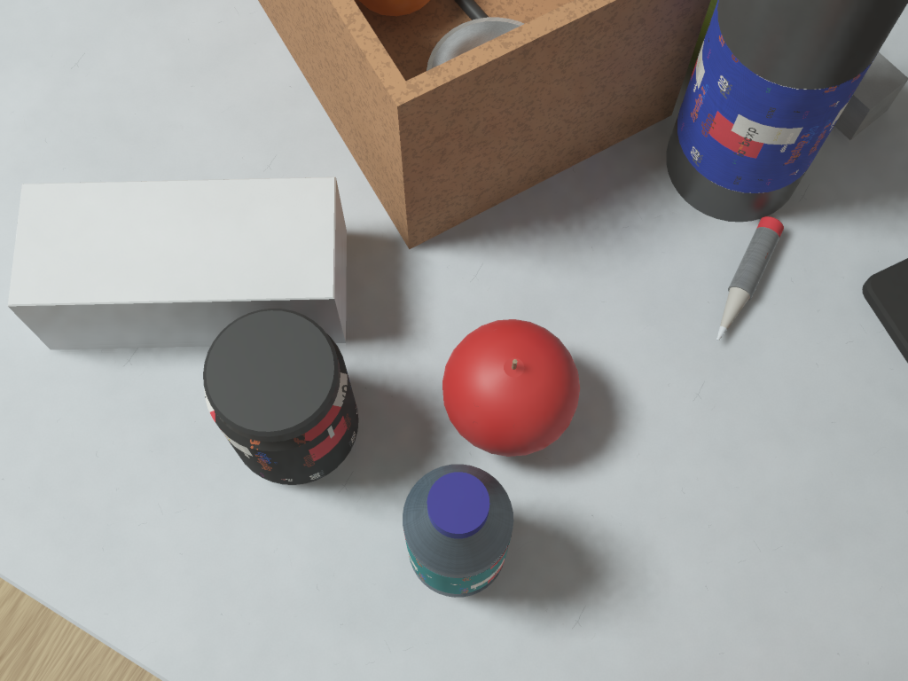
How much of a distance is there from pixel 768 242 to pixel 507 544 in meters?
0.273

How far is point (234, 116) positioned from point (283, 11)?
0.080 meters

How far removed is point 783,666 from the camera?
0.639 metres

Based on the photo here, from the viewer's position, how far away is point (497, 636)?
2.115ft

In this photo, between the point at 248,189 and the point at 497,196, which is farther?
the point at 497,196

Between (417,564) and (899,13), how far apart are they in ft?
1.202

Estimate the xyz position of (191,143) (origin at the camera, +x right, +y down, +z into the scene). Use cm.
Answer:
(-17.4, -13.0, 75.4)

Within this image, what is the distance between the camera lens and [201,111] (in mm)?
762

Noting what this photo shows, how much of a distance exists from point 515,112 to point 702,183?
14.1cm

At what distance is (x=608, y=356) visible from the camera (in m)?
0.703

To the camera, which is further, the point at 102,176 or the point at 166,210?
the point at 102,176

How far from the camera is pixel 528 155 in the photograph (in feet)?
2.292

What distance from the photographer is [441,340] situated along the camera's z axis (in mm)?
706

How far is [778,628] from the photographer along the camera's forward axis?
2.121 ft

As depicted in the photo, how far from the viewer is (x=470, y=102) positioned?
60.3 centimetres

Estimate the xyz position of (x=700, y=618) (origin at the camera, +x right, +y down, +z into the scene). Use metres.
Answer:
(0.140, 0.158, 0.648)

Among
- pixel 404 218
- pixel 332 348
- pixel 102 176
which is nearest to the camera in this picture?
pixel 332 348
